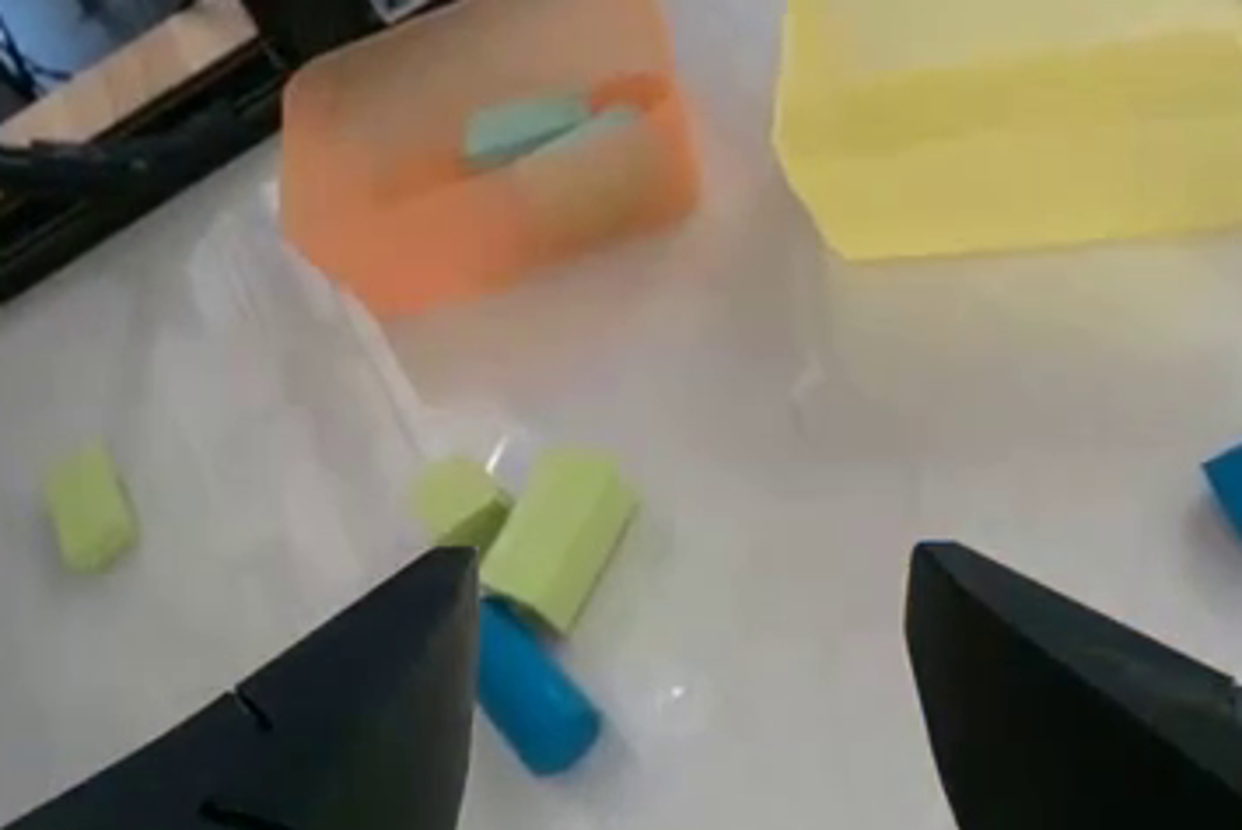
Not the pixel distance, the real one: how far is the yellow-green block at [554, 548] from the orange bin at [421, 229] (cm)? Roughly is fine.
17
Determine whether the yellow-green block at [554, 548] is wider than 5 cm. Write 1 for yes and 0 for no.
0
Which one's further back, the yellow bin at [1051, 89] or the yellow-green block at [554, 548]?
yellow bin
